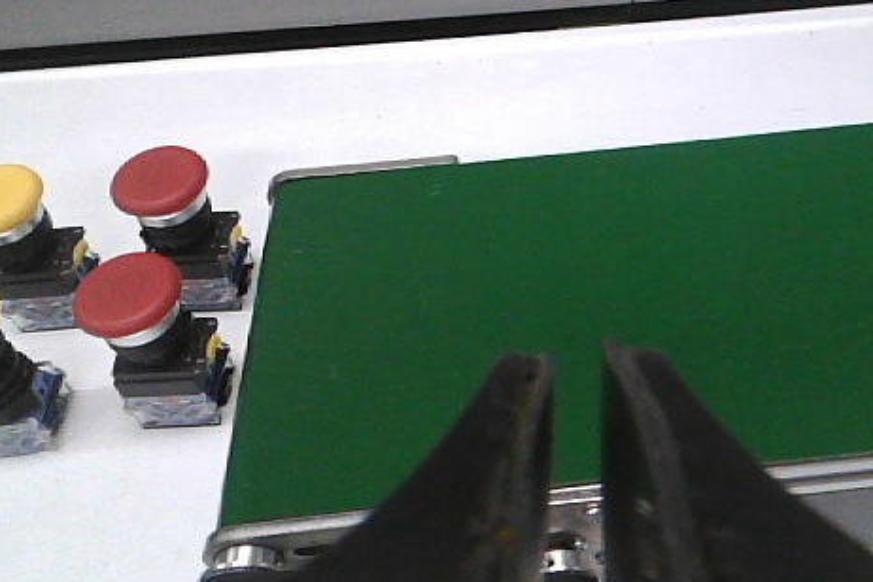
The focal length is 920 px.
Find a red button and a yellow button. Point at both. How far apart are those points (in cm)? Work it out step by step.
Red button: pixel (161, 182), depth ~ 37.8 cm
Yellow button: pixel (0, 191), depth ~ 37.7 cm
Offset across the image ~ 6.4 cm
Depth offset = 37.8 - 37.7 = 0.1 cm
Distance = sqrt(offset across the image**2 + depth offset**2) = sqrt(6.4**2 + 0.1**2) = 6.4 cm
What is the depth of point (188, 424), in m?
0.381
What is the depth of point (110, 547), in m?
0.348
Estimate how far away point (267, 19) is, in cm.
55.3
